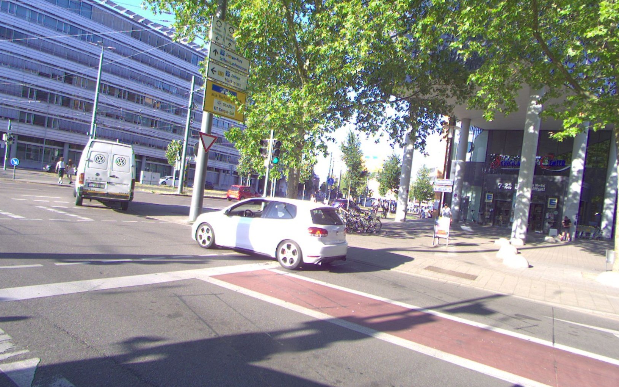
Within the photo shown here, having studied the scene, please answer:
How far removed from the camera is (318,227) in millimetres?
7840

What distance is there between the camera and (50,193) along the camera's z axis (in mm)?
18999

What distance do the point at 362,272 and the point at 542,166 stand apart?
30107 millimetres

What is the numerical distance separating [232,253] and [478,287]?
5881 mm

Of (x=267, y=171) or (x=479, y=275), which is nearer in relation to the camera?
(x=479, y=275)

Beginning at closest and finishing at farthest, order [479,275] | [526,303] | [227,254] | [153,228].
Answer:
[526,303] → [227,254] → [479,275] → [153,228]

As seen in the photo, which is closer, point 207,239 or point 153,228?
point 207,239

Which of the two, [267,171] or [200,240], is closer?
[200,240]

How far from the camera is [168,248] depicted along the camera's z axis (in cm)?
866

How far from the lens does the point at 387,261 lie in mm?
10391

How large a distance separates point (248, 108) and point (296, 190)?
15.2ft

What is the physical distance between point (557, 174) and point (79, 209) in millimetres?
37551

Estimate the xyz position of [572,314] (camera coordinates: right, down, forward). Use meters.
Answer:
(5.03, 2.22, 7.01)

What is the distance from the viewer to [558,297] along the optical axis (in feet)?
26.4

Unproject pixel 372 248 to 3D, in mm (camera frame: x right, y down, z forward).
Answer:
(2065, 1732, 12259)

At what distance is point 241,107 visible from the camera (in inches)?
586

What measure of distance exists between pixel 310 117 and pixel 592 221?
31.0 metres

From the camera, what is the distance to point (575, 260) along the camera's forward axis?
16.9m

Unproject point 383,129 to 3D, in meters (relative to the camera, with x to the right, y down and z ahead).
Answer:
(3.50, -2.93, 17.75)

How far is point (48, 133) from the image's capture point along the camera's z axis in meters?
53.3

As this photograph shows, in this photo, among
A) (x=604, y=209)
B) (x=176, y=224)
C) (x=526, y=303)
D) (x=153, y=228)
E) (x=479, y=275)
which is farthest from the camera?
(x=604, y=209)

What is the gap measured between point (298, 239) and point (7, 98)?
5857cm

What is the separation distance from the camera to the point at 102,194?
14.2 m
